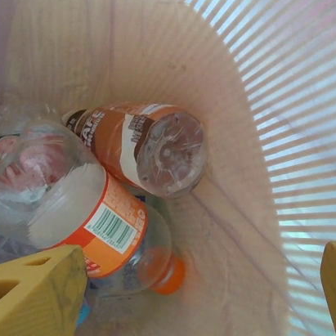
Depth-wise, along the approach, the brown bottle at [143, 148] lies in front of the fingers by 95 mm.
The sideways correction needed to align the end effector with the brown bottle at [143, 148] is 34 mm to the left.
The approach depth from the fingertips to the orange-labelled bottle at [86, 217] is about 68 mm.
Horizontally, the orange-labelled bottle at [86, 217] is offset from the gripper to the left.
